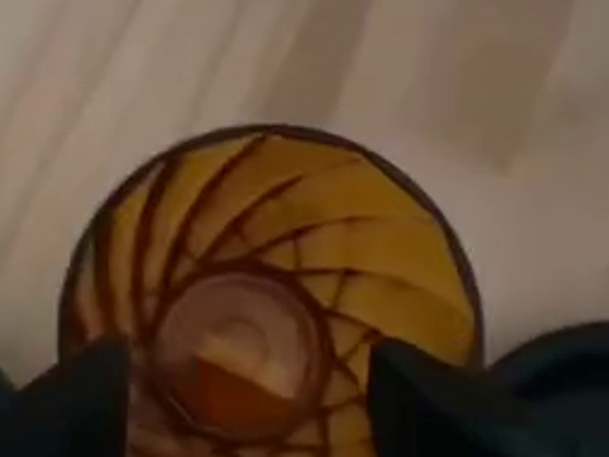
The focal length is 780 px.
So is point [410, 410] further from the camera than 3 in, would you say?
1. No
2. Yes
2
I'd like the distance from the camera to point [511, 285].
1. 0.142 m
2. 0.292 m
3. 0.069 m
2
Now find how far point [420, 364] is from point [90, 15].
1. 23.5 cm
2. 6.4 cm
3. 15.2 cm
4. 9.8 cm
1
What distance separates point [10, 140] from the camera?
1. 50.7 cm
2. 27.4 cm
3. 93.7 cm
2
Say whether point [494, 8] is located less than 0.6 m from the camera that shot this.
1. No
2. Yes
2
